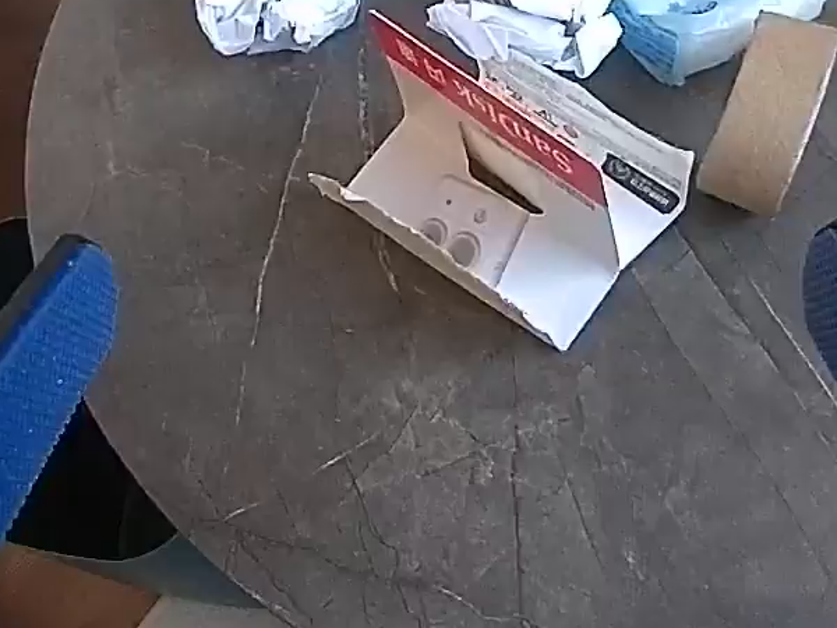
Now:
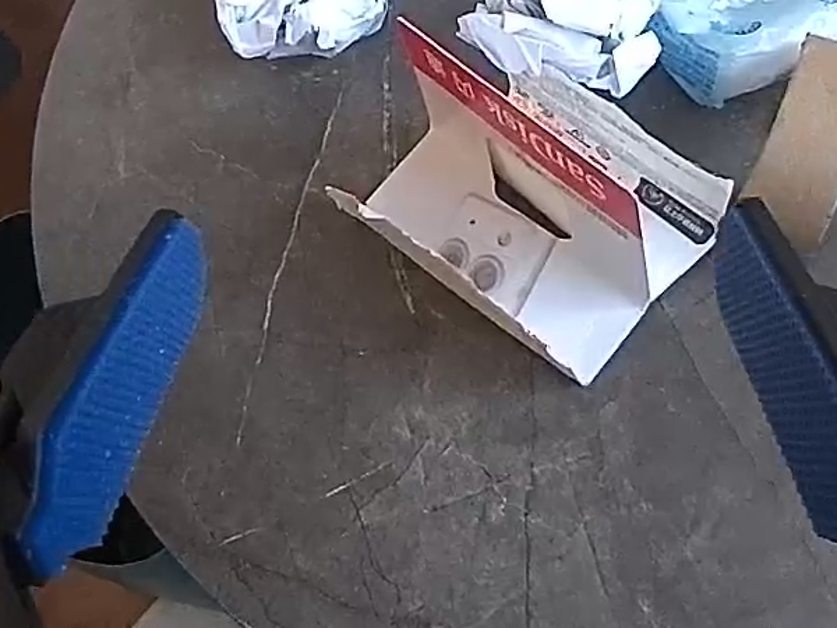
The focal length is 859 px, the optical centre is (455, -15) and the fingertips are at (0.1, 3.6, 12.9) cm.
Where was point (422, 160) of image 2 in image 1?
[398, 146]
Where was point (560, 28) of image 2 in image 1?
[524, 14]
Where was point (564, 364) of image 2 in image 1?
[542, 332]
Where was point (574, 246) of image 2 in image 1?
[545, 220]
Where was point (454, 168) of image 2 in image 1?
[429, 151]
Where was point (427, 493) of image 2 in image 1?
[418, 459]
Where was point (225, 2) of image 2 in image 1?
[204, 2]
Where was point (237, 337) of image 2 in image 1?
[231, 321]
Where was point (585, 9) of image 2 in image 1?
out of view
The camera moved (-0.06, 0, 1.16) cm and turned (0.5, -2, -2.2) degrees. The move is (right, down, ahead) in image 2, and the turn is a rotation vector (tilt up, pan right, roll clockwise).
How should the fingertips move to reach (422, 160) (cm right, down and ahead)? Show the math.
Match in image 1: (398, 146)
Lens distortion: small
Without the rotation = (398, 146) rotated by (-0.5, 2, 2.2) degrees = (422, 152)
Shift in y = 152 - 160 = -8 px, too small to triangulate
Depth by eye ≈ 22.0 cm
Right of the camera = (x - centre x) * depth / focal length = (422 - 455) * 22.0 / 859 = -0.8 cm
Down from the camera = (y - centre y) * depth / focal length = (160 - (-15)) * 22.0 / 859 = 4.5 cm
From the fingertips = (right, down, depth) - fingertips = (-0.8, 4.5, 22.0) - (0.1, 3.6, 12.9) = (-0.9, 0.9, 9.1) cm
Is that point where the fingertips would close? no
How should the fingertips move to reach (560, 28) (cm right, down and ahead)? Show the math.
Match in image 1: (524, 14)
Lens distortion: small
Without the rotation = (524, 14) rotated by (-0.5, 2, 2.2) degrees = (553, 25)
Shift in x = 553 - 560 = -7 px, too small to triangulate
Depth by eye ≈ 21.6 cm
Right of the camera = (x - centre x) * depth / focal length = (560 - 455) * 21.6 / 859 = 2.6 cm
Down from the camera = (y - centre y) * depth / focal length = (28 - (-15)) * 21.6 / 859 = 1.1 cm
From the fingertips = (right, down, depth) - fingertips = (2.6, 1.1, 21.6) - (0.1, 3.6, 12.9) = (2.5, -2.5, 8.7) cm
Is that point where the fingertips would close? no
